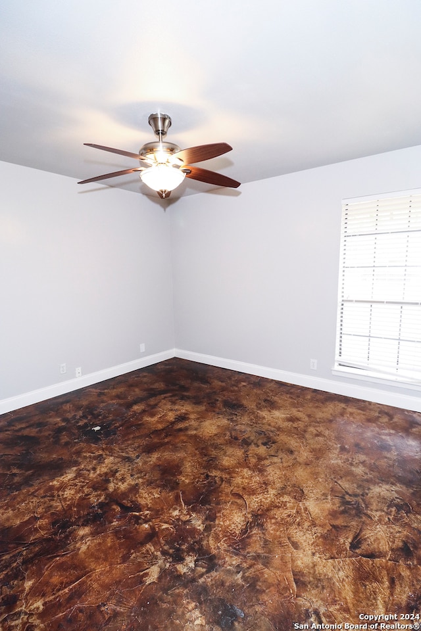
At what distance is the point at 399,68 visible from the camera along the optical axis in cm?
171

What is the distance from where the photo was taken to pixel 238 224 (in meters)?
4.15

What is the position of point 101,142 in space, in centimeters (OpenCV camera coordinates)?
(-93, -147, 259)

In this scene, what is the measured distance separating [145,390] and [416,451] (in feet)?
9.36

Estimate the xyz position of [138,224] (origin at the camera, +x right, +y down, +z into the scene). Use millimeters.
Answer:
(-1047, -1324, 4426)

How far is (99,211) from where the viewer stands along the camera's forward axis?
3922 millimetres

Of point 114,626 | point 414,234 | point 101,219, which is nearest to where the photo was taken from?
point 114,626

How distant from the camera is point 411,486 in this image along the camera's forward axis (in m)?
2.12

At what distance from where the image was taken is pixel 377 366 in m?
3.34

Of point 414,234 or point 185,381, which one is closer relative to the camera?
point 414,234

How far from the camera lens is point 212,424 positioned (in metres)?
3.00

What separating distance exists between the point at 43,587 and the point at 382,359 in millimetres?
3337

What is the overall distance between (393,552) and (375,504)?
0.35 meters

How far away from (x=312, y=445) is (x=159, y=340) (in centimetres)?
299

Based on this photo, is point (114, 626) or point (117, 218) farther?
point (117, 218)

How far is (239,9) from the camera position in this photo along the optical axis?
1.31 meters

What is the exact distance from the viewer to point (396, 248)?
3082 millimetres

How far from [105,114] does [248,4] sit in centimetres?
123

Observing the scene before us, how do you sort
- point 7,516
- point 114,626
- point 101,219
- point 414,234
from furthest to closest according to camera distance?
point 101,219 → point 414,234 → point 7,516 → point 114,626

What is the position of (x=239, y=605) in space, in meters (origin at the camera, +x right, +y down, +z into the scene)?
(0.13, 1.33, 1.39)

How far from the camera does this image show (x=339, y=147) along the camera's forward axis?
2.83m

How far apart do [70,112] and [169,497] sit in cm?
271

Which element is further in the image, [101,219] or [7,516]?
[101,219]
